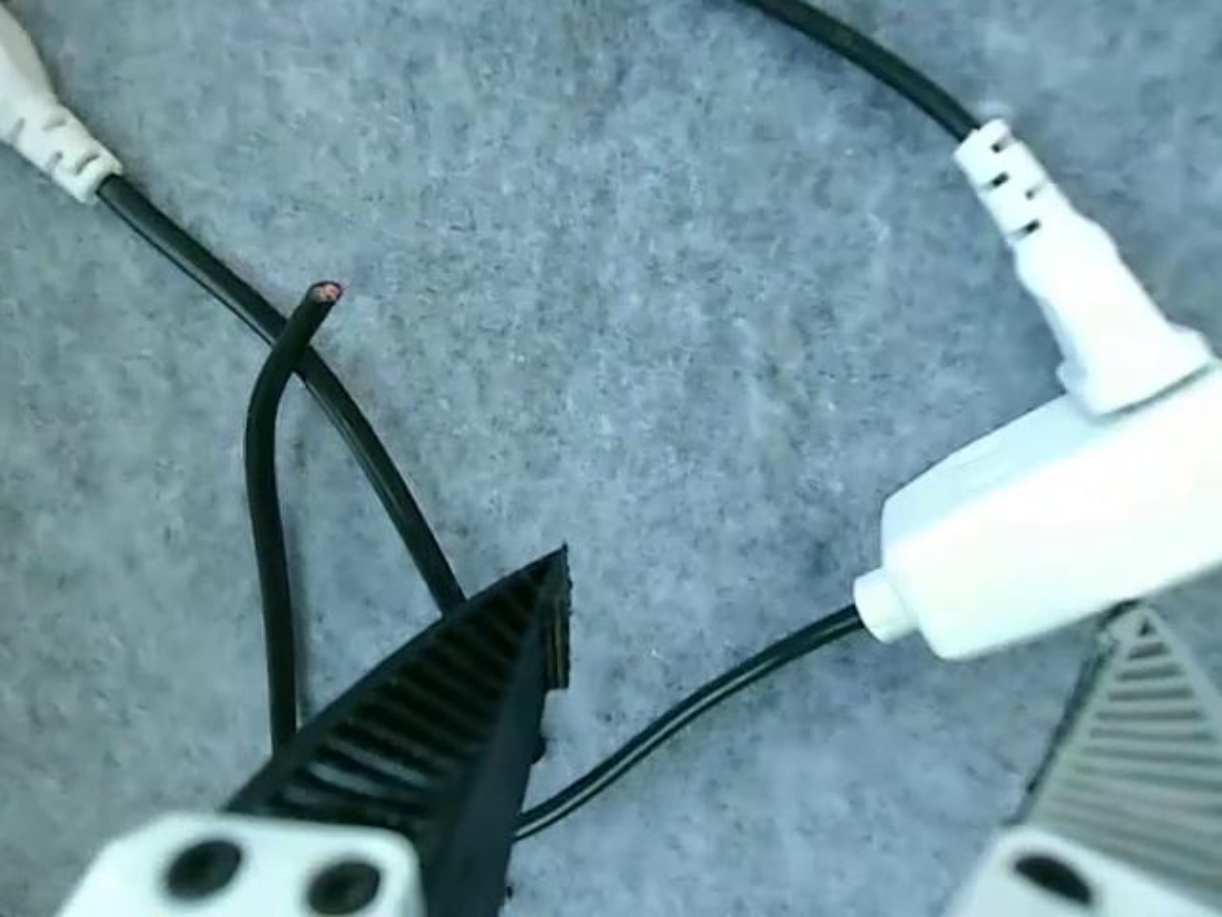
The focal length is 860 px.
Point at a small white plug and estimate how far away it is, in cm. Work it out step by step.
Pixel: (1127, 354)
Edges: (968, 181), (1161, 393)
Span in the image = sqrt((1161 - 968)**2 + (393 - 181)**2) = 287 px
Physical span ~ 3.7 cm
Depth = focal length * physical span / span in the image = 860 * 3.7 / 287 = 11.1 cm
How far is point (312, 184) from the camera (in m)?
0.140
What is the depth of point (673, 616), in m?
0.154
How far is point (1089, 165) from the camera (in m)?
0.115
